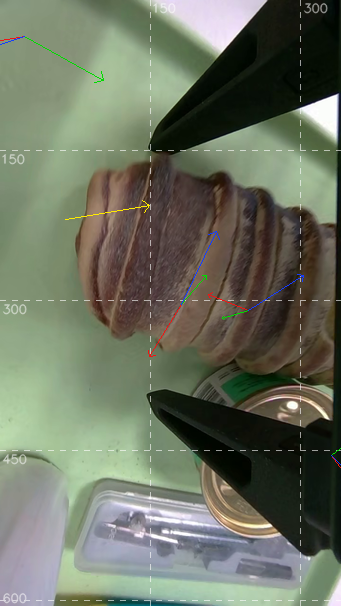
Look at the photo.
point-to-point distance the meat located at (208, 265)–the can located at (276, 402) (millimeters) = 64
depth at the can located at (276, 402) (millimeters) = 122
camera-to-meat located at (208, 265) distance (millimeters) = 98
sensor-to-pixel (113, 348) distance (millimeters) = 141
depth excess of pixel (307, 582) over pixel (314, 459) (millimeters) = 119
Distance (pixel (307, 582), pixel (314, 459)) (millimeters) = 186
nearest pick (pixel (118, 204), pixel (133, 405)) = pixel (118, 204)
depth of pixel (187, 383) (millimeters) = 150
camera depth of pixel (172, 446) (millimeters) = 152
